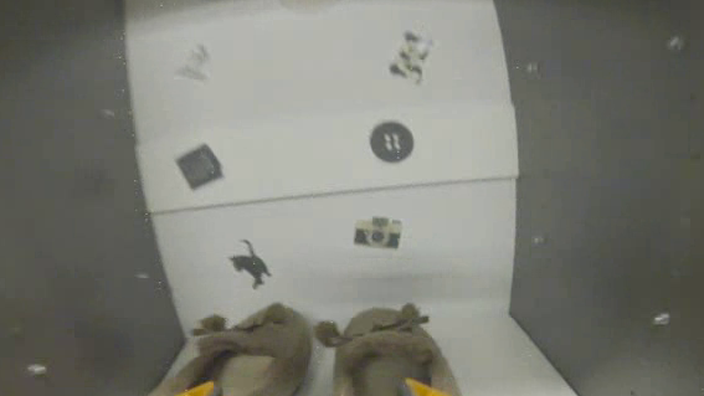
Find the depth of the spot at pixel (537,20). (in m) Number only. 0.270
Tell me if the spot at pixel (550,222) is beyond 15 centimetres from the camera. yes
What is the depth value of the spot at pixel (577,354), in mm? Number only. 255
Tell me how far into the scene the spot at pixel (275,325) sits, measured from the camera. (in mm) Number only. 328
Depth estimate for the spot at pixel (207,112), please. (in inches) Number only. 13.3
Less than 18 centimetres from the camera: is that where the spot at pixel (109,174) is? no
